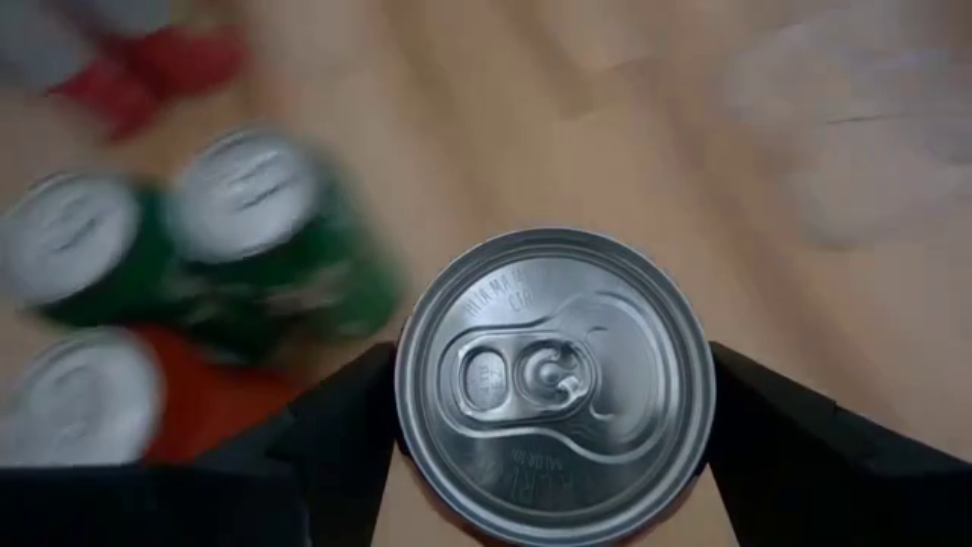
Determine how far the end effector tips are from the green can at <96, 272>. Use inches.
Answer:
7 inches
